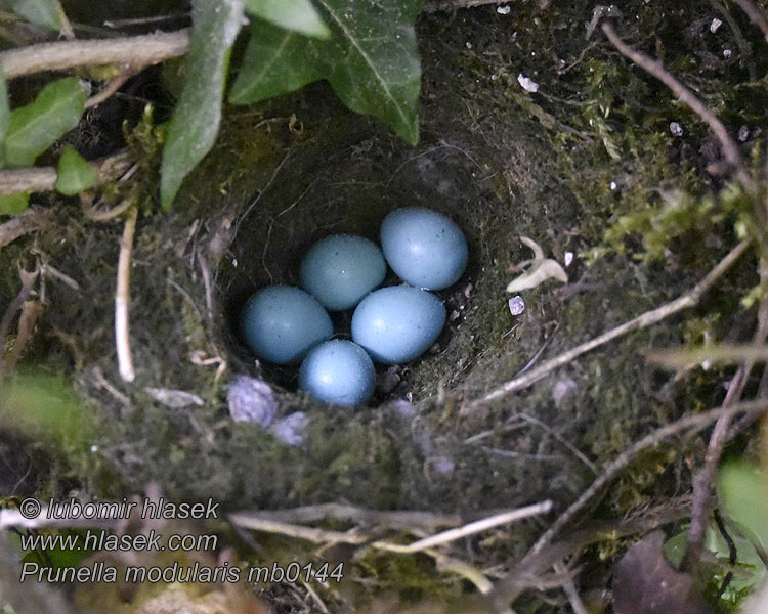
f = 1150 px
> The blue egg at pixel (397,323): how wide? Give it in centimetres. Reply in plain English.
Around 1.6 cm across.
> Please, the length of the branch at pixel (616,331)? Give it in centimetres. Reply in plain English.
It measures roughly 5.7 cm.
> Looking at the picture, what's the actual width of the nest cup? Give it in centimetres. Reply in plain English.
6.1 cm wide.
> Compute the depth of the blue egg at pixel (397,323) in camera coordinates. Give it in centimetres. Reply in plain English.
I'd estimate 24.4 cm.
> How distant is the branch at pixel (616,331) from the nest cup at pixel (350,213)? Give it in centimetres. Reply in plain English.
~8.5 cm
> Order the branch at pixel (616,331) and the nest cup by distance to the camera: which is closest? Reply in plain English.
That would be the branch.
